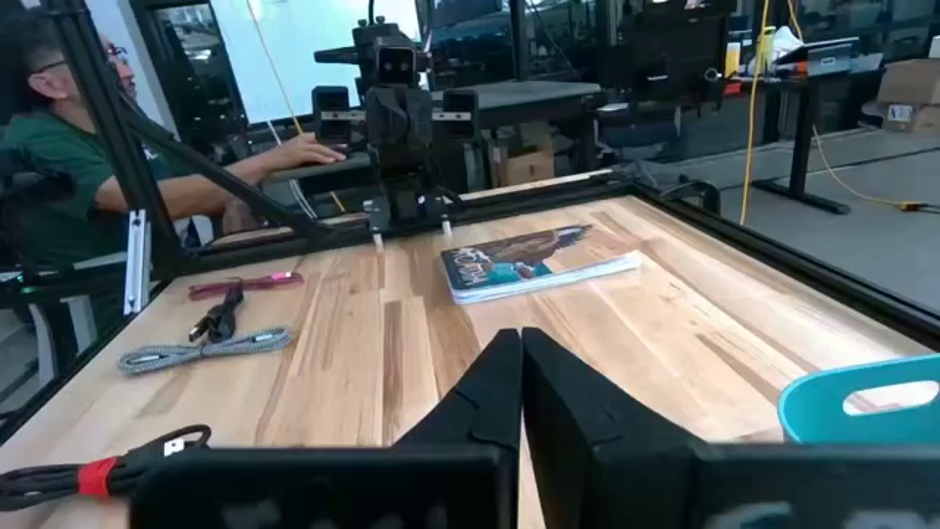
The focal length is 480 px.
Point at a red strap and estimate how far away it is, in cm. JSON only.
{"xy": [93, 472], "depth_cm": 30.5}
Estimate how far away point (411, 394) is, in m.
0.382
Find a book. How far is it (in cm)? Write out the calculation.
Location: (569, 254)
Endpoints: (448, 279), (635, 241)
Apparent size = √((635 − 448)² + (279 − 241)²) = 191 px
Real size ≈ 24.0 cm
Distance = focal length × real size ÷ apparent size = 480 × 24.0 ÷ 191 = 60.3 cm
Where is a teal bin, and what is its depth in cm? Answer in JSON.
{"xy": [817, 420], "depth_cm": 24.1}
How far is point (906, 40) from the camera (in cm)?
413.6
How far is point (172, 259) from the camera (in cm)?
68.7
